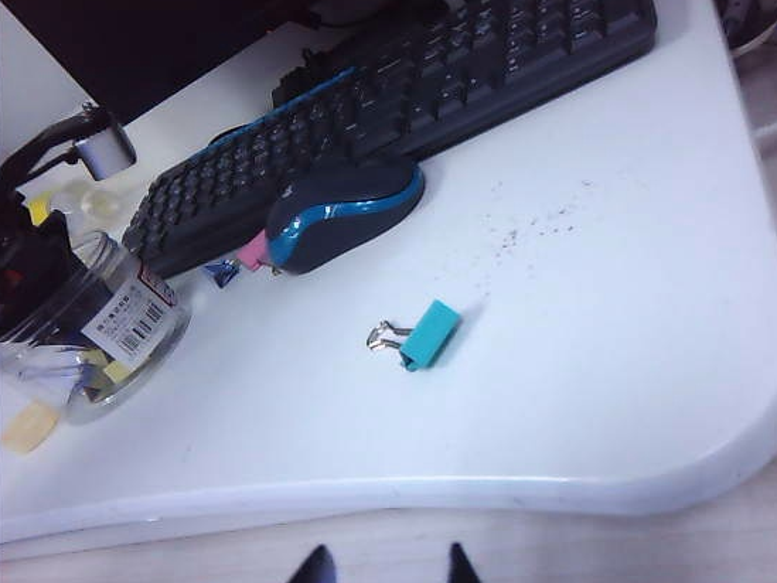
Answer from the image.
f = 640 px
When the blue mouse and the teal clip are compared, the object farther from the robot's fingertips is the blue mouse.
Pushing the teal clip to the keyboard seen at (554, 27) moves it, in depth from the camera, farther
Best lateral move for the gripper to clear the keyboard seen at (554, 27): left.
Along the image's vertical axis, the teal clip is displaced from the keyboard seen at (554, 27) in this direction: down.
